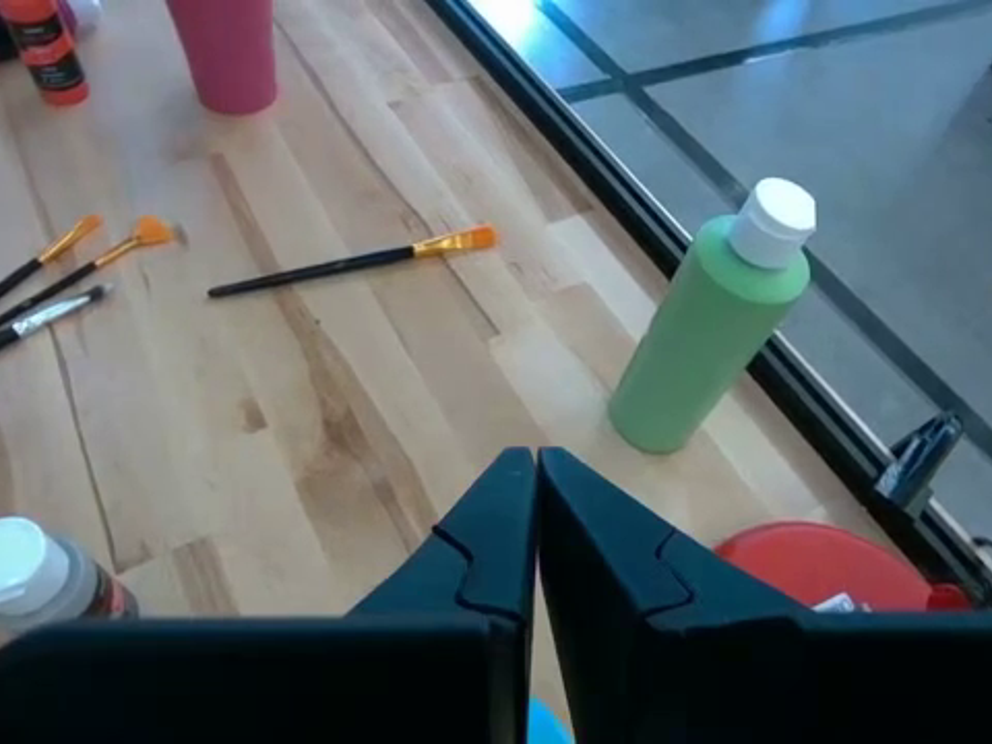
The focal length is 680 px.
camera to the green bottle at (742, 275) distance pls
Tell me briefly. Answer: Seen from the camera, the green bottle at (742, 275) lies at a depth of 268 mm.
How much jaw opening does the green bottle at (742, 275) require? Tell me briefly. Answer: The real width of the green bottle at (742, 275) is roughly 46 mm.
